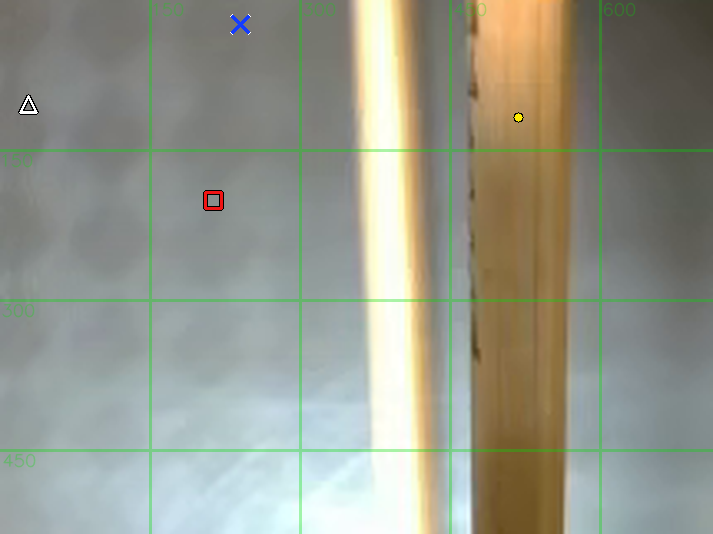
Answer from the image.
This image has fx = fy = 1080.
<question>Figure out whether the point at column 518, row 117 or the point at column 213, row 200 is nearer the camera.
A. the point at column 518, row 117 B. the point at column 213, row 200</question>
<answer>A</answer>
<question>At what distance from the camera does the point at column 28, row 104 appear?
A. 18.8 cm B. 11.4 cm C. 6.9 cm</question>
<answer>A</answer>
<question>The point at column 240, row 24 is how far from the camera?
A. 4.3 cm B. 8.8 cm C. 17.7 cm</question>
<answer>C</answer>
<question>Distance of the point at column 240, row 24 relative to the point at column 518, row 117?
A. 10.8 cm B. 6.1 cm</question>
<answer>A</answer>
